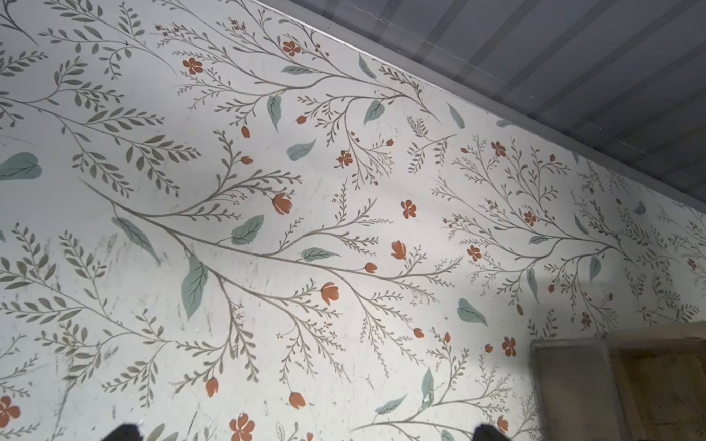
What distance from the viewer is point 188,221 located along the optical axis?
8.89 inches

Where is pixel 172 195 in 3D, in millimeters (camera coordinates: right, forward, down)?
(-127, 226, -16)

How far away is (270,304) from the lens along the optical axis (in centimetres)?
23.2

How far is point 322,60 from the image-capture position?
33.0 cm

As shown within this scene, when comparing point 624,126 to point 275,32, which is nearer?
point 275,32

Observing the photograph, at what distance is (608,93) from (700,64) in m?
0.069

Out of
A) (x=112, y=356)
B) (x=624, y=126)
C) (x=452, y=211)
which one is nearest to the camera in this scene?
(x=112, y=356)

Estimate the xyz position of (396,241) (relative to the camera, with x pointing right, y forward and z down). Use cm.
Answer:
(3.4, 29.9, 1.8)

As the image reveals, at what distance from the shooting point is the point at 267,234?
0.816ft

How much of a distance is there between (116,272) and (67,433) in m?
0.086

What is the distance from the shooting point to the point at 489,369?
29.7cm

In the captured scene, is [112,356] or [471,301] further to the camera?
[471,301]

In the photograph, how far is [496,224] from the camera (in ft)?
1.172

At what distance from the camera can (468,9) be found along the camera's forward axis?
1.213 feet

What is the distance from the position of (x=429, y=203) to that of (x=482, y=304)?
0.095 meters

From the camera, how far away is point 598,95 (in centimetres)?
44.4

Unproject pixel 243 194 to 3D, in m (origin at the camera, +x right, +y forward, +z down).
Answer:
(-0.083, 0.251, -0.018)

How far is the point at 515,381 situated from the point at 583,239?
18.3 centimetres

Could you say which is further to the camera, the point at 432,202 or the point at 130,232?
the point at 432,202

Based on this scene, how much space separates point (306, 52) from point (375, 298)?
21.7 cm

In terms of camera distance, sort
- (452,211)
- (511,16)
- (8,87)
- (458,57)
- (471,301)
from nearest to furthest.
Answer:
(8,87) → (471,301) → (452,211) → (511,16) → (458,57)

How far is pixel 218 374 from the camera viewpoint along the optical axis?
202 millimetres

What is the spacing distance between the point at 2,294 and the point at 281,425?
17.9 cm
